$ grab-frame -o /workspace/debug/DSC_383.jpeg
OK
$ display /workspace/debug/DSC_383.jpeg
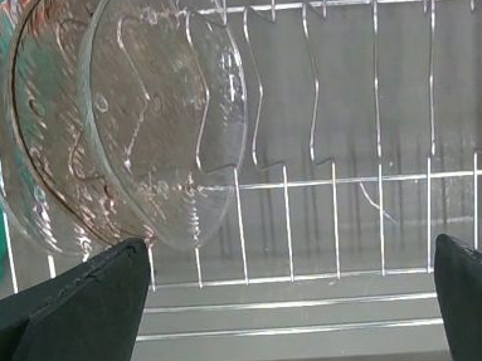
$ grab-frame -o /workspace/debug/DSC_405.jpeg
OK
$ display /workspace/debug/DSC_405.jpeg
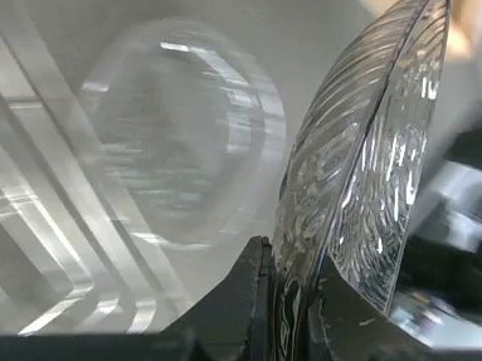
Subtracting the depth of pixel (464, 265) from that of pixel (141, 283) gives -13 cm.
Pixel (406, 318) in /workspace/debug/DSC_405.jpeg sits 55 cm from the camera.
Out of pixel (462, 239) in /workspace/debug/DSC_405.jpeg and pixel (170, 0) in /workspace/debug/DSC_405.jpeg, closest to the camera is pixel (170, 0) in /workspace/debug/DSC_405.jpeg.
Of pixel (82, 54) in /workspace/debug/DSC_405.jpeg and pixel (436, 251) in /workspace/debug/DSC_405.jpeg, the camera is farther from pixel (436, 251) in /workspace/debug/DSC_405.jpeg.
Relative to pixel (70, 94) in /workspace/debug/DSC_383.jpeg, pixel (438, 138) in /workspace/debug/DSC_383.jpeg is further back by 7 cm.
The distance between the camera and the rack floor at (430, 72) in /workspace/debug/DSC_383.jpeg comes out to 31 cm.
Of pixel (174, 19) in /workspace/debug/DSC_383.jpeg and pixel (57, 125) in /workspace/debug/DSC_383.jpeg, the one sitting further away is pixel (174, 19) in /workspace/debug/DSC_383.jpeg.
